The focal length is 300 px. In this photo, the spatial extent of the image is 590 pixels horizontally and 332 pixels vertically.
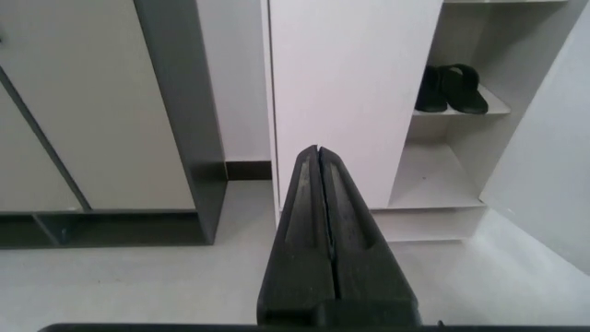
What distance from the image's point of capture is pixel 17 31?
462 millimetres

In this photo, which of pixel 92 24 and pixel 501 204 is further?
pixel 501 204

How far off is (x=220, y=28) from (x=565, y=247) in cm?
83.7

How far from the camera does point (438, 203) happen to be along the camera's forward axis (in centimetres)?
71.9

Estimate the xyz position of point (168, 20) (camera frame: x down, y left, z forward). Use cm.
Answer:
(-24.7, 20.8, 52.0)

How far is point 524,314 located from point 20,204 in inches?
44.96

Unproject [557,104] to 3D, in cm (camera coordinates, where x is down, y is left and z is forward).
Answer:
(-10.6, -44.9, 51.7)

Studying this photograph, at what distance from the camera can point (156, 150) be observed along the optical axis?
1.949ft

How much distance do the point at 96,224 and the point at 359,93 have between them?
73.4 centimetres

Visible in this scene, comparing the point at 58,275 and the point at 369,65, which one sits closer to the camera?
the point at 369,65

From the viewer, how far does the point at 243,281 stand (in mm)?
713

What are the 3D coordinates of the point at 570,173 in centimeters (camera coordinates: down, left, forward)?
(1.1, -48.4, 53.2)

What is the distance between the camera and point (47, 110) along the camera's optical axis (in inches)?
21.39

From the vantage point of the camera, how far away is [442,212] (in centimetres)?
76.5

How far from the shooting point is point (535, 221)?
61.0 centimetres

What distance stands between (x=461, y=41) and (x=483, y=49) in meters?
0.054

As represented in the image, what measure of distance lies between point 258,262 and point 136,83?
1.572 feet

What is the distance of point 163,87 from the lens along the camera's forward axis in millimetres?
513

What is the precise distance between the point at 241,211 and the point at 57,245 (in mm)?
474

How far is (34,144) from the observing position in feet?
1.935

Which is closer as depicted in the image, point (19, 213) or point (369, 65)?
point (369, 65)
